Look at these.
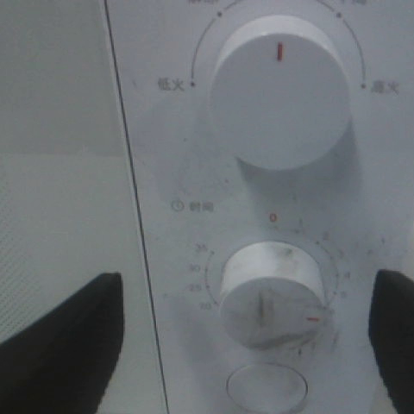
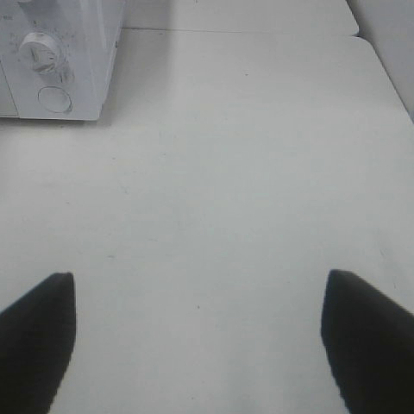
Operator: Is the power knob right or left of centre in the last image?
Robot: Left
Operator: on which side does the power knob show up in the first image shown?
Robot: Right
